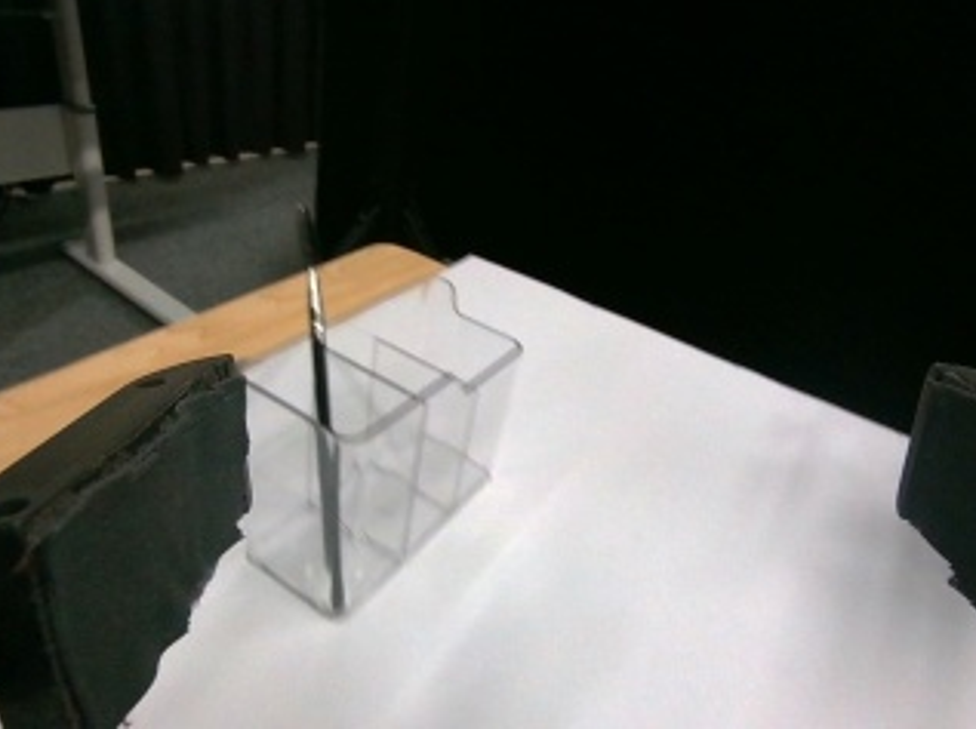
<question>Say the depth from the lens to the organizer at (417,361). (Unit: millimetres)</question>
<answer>about 313 mm</answer>
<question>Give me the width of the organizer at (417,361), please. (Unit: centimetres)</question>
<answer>about 14.9 cm</answer>
